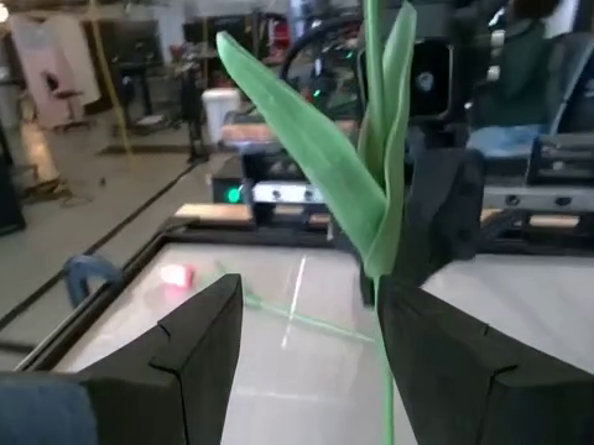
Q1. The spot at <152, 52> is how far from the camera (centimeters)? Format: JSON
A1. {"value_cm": 465.9}

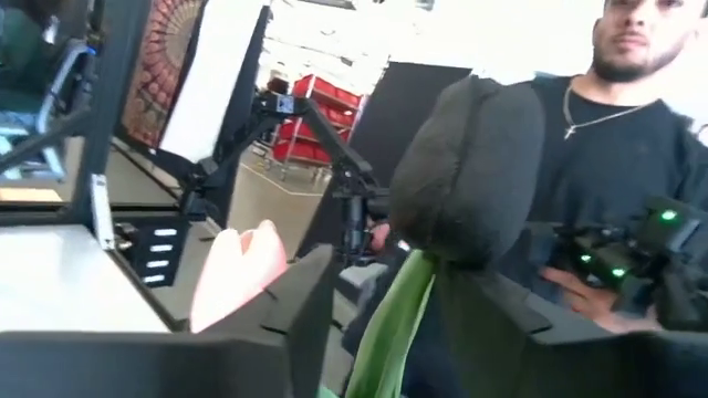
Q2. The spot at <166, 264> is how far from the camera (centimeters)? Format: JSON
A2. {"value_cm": 88.7}

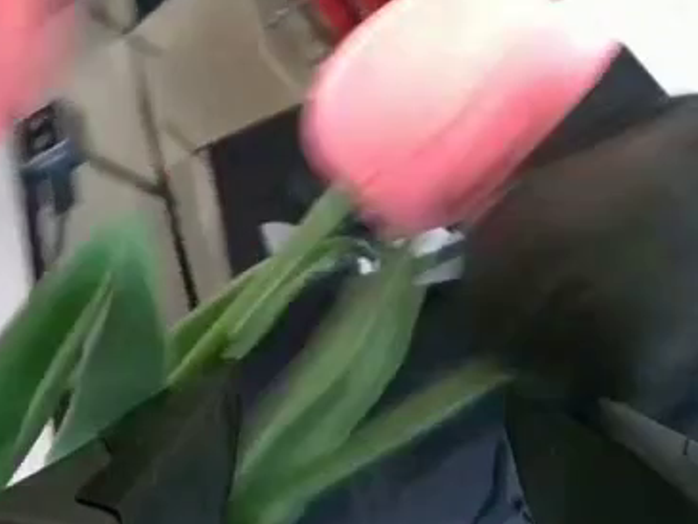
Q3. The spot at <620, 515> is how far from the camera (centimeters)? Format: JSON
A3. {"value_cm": 7.3}

